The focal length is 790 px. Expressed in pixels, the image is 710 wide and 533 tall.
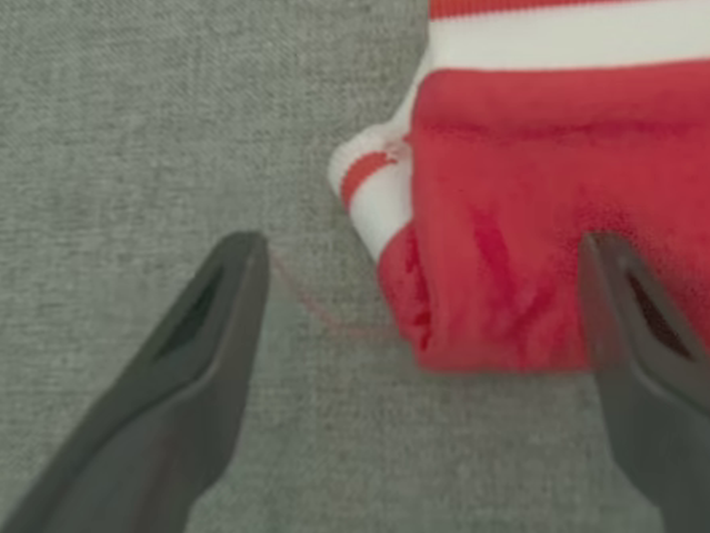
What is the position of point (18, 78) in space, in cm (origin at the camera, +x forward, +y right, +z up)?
(14.8, -6.4, 3.6)

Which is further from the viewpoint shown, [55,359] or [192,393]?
[55,359]

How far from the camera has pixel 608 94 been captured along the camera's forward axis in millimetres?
104

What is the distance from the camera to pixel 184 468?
0.082 m

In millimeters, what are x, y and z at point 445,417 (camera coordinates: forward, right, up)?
(117, 14, -22)

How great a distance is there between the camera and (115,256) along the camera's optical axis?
135 millimetres

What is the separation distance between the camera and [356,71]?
0.430 ft

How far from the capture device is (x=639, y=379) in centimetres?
7.8

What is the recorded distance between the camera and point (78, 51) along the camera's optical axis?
14.6cm

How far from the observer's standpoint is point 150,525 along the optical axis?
7.5 centimetres

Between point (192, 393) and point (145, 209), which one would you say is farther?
point (145, 209)

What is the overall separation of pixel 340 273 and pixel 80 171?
0.052m

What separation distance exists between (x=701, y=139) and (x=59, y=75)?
0.112 metres

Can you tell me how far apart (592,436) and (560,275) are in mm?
25

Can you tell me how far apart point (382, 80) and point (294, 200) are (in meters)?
0.025

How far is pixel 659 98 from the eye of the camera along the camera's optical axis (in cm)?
10.3

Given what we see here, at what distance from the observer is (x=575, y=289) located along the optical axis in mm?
104

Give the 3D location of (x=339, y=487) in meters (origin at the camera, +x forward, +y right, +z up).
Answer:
(0.119, -0.002, -0.033)

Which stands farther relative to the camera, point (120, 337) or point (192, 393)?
point (120, 337)

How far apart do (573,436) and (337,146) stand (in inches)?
2.30

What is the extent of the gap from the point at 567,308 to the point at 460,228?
0.018m
